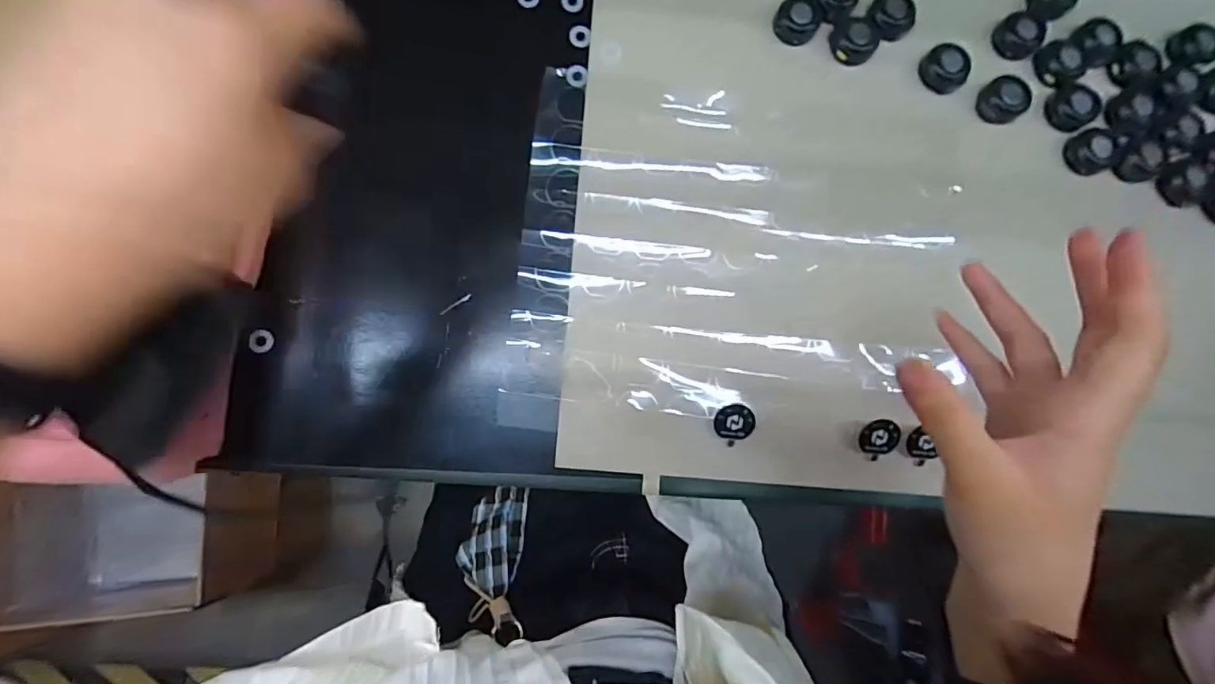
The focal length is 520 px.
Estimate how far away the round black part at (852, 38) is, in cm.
34.2
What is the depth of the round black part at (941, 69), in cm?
34.2
